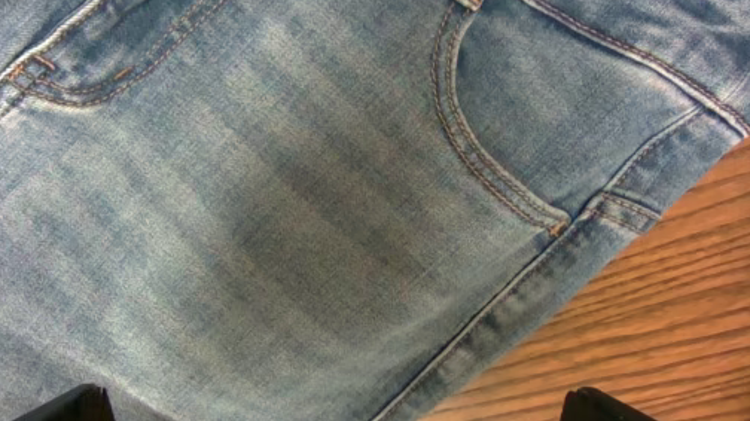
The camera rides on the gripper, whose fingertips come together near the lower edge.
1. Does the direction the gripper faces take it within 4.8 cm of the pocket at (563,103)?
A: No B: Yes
A
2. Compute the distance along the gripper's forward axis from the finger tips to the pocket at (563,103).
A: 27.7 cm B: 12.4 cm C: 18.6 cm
B
